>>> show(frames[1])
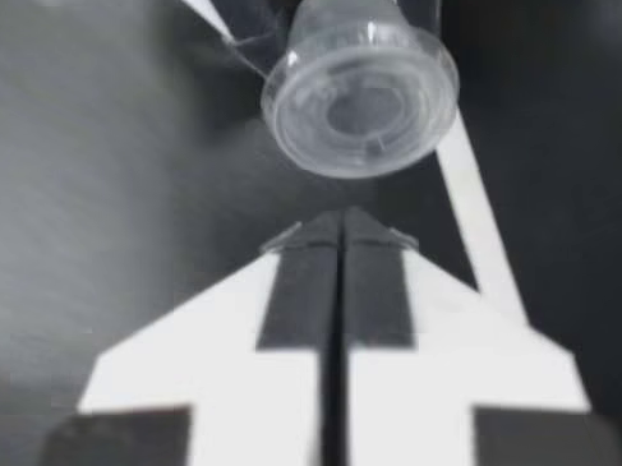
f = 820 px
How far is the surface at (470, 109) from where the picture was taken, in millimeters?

223 millimeters

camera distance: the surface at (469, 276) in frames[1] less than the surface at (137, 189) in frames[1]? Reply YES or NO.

YES

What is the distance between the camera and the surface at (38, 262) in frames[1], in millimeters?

263 millimeters

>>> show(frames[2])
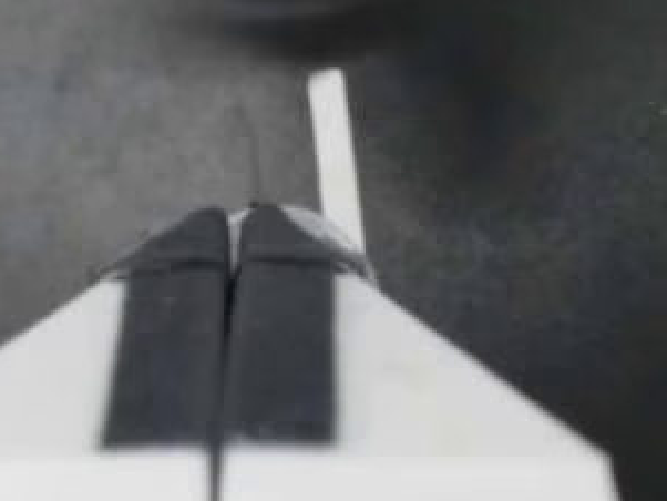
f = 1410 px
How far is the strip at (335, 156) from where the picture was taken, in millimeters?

379 millimeters

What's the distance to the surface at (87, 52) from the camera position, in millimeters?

403 millimeters

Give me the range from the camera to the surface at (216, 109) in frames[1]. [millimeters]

249 millimeters

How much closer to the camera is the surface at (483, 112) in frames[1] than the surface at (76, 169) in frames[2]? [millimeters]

160 millimeters

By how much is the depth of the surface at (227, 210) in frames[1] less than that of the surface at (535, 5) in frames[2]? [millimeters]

155 millimeters

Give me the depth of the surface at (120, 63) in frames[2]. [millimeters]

400 millimeters

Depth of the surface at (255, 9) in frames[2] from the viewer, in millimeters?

405 millimeters

